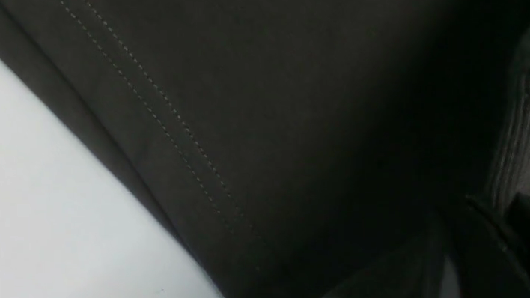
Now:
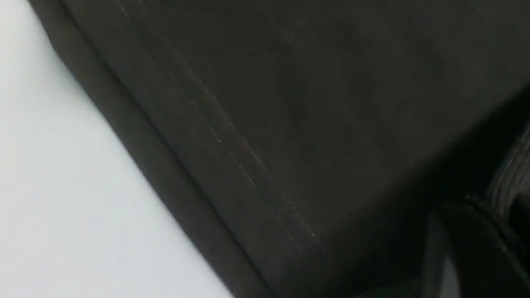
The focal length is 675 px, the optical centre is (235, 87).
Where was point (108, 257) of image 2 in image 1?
out of view
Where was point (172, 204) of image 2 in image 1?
out of view
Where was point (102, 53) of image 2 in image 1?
out of view
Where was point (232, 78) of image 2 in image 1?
out of view
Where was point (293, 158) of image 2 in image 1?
out of view
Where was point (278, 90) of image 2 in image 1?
out of view
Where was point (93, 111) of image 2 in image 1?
out of view
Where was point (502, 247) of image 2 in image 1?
on the gripper
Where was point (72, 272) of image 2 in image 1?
out of view
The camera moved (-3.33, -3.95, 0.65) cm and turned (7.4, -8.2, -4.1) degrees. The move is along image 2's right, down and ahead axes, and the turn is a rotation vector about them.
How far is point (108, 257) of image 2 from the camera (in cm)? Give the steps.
Match in image 1: out of view, so can't triangulate
Depth by eye ~ 22.3 cm
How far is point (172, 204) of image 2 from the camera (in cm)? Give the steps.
Match in image 1: out of view, so can't triangulate
Depth by eye ~ 22.2 cm
